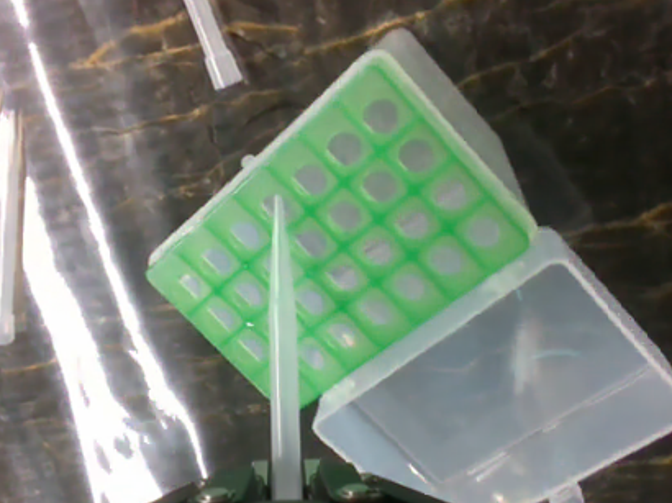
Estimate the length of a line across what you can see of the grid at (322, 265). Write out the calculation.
Actual size ≈ 12.2 cm
Opposite edges: (224, 355), (458, 141)
Size in pixels = √((458 - 224)² + (355 - 141)²) = 317 px
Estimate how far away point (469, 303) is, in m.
0.265
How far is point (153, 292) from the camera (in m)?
0.447
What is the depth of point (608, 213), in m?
0.374
